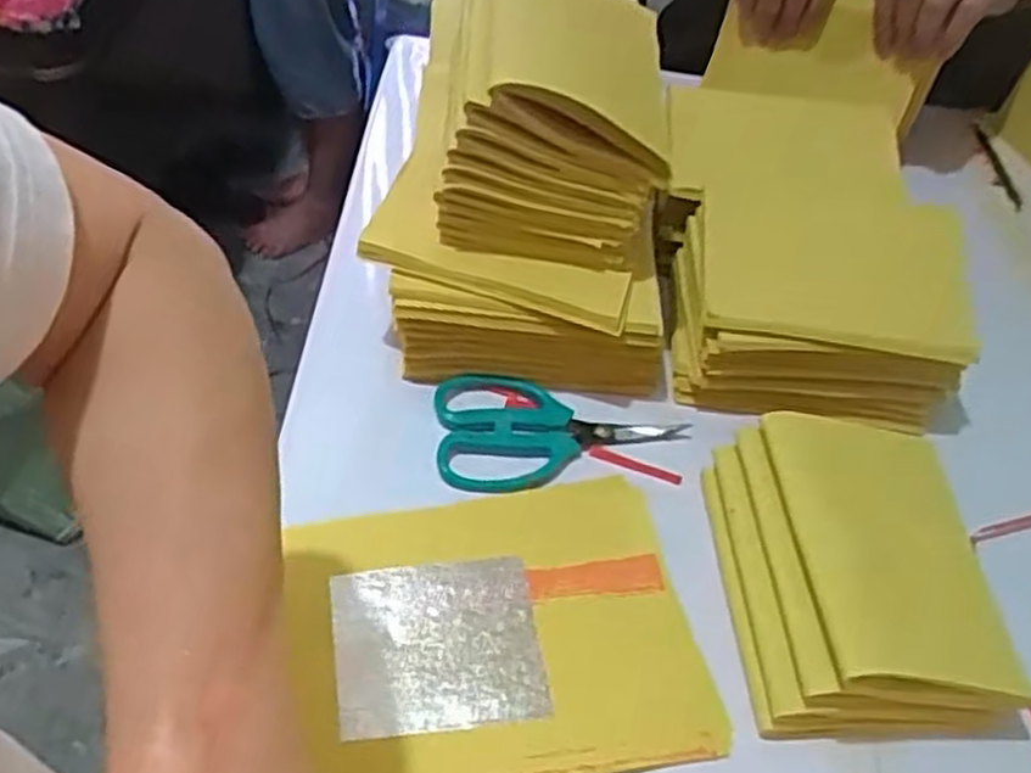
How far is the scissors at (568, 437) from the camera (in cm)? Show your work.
Edges: (440, 424), (689, 424)
Actual size parallel to the image plane ≈ 15.1 cm
Size in pixels = 689 − 440 = 249 px
Focal length ≈ 910 px
Depth = focal length × actual size / size in pixels = 910 × 15.1 / 249 = 55.2 cm
